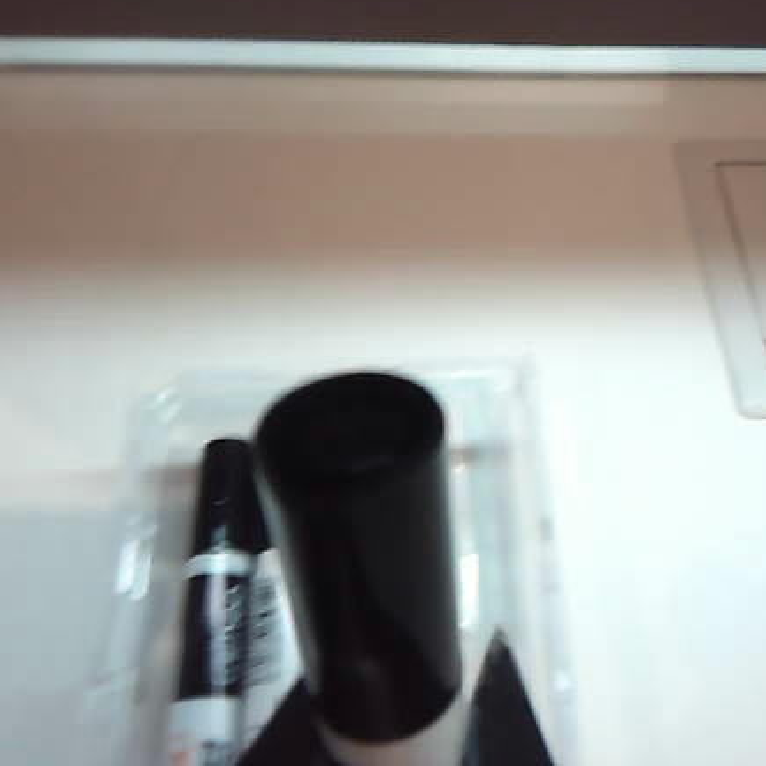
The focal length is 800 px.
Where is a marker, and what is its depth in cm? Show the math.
Location: (206, 717)
Edge pixels: (185, 601), (247, 605)
Span in the image = sqrt((247 - 185)**2 + (605 - 601)**2) = 62 px
Physical span ~ 1.4 cm
Depth = focal length * physical span / span in the image = 800 * 1.4 / 62 = 18.1 cm
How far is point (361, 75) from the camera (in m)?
0.32
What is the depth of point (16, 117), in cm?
29.4
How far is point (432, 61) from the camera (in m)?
0.31
